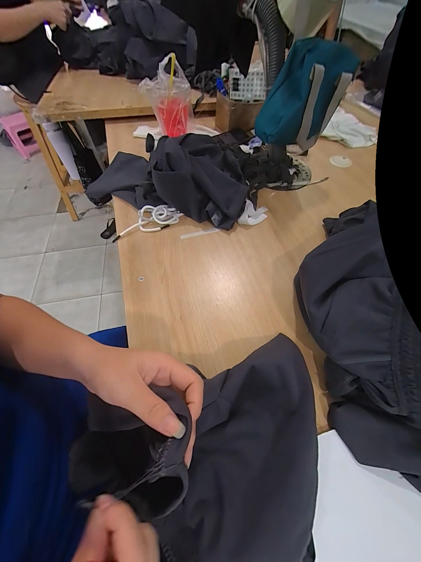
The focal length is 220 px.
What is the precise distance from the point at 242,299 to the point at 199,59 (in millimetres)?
742

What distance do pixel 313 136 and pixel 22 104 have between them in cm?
140.5

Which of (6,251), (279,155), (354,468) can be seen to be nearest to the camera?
(354,468)

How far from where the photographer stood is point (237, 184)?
21.24 inches

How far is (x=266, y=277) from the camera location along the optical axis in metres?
0.46

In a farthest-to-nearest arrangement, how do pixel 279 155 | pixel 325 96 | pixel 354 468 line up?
1. pixel 279 155
2. pixel 325 96
3. pixel 354 468

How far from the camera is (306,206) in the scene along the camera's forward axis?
57.1 centimetres

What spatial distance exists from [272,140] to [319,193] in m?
0.21

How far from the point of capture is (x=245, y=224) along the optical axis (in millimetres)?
528

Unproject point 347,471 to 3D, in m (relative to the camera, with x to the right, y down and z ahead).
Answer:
(0.177, 0.246, 0.278)

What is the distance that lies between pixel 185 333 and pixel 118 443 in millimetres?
175

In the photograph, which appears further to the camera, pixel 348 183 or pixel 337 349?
pixel 348 183

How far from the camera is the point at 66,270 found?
1.41 metres

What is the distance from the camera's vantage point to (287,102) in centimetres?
44.6

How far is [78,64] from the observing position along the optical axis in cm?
104.7

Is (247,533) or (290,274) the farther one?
(290,274)

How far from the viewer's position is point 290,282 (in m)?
0.44

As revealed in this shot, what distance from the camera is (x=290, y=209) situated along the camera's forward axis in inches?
22.23

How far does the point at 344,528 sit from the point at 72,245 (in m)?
1.78

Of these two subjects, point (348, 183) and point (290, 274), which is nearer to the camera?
point (290, 274)

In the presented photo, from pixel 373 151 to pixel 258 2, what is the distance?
532 mm

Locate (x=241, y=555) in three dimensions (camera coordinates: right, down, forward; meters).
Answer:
(0.029, 0.254, 0.200)

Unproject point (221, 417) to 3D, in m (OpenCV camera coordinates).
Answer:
(0.013, 0.160, 0.252)
